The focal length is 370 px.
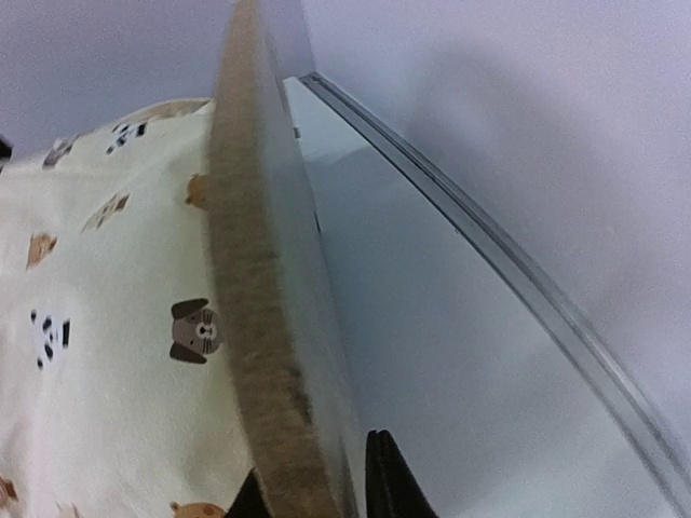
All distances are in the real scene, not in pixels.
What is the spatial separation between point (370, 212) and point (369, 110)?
0.750ft

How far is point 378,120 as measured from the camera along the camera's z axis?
53.5 cm

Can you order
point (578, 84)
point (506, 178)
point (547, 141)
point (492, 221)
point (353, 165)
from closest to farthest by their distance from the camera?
point (578, 84) < point (547, 141) < point (506, 178) < point (492, 221) < point (353, 165)

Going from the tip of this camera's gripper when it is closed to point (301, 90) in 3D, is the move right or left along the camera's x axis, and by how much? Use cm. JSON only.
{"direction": "left", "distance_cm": 6.4}

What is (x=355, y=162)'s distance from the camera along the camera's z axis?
0.47m

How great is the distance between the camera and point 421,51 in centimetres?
35.7

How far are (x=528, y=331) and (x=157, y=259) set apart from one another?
0.30m

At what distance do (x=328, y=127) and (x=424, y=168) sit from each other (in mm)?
166

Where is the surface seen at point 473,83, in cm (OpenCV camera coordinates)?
(13.0, -16.9, 31.3)

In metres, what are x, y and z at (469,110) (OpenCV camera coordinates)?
(0.133, -0.151, 0.341)

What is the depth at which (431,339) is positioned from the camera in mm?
316

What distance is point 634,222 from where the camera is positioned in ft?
0.70

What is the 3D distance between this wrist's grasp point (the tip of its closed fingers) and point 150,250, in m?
0.12

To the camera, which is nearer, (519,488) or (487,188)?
(519,488)

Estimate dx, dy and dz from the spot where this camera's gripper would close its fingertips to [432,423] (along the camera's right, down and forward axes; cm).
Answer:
(7.6, 7.9, 17.9)

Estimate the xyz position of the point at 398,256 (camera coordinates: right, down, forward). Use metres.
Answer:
(0.062, -0.004, 0.375)

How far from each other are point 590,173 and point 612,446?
227mm

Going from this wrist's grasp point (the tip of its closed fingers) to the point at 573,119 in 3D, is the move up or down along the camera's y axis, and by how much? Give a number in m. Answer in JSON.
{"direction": "up", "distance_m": 0.158}

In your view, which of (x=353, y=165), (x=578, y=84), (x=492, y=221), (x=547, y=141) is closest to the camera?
(x=578, y=84)

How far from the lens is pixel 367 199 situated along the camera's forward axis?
0.43 meters

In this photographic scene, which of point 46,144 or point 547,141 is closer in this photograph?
point 547,141

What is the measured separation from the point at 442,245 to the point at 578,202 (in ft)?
0.49

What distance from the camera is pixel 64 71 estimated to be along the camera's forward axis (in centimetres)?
45.0

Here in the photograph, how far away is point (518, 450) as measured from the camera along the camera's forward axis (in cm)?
24.5

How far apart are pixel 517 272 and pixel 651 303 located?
144 mm

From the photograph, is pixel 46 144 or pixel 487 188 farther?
pixel 46 144

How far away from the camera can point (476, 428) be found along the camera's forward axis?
26.2 centimetres
